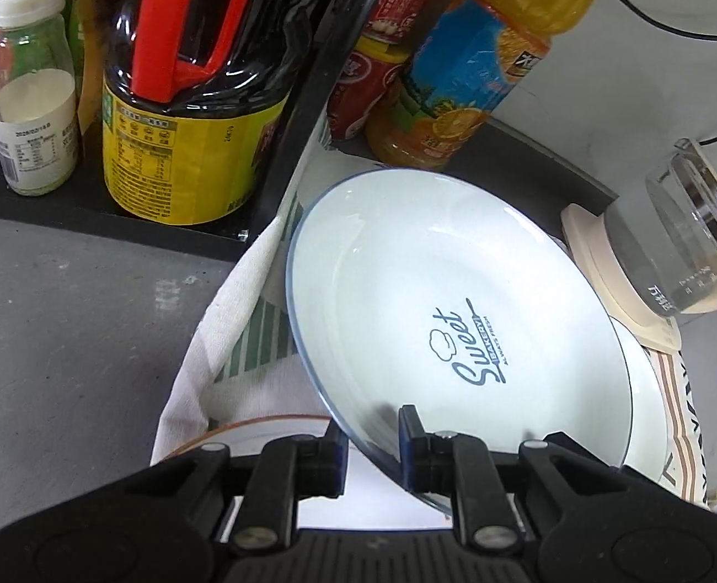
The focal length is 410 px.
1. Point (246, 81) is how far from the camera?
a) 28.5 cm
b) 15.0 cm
b
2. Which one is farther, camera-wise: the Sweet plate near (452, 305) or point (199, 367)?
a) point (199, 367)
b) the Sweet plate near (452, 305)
b
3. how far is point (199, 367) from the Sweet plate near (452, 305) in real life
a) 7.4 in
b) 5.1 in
b
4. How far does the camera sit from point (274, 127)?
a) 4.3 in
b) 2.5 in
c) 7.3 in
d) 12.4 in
c
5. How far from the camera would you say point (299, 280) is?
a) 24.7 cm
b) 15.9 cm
b
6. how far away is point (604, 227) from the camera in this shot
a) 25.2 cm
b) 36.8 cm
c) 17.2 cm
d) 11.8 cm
b
